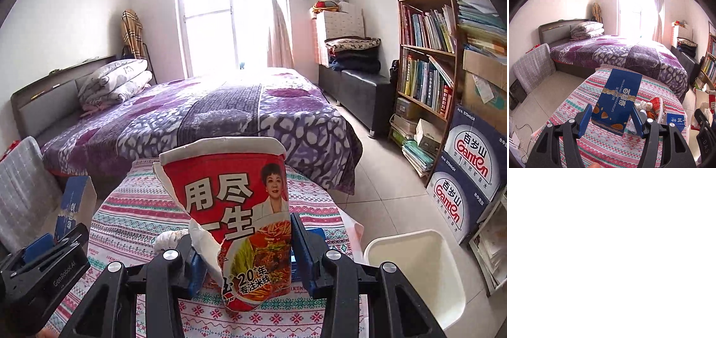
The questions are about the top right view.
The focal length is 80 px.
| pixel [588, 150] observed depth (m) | 0.185 |
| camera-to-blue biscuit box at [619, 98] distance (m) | 0.113 |
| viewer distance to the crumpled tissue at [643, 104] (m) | 0.283 |
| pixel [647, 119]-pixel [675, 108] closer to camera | pixel [647, 119] |
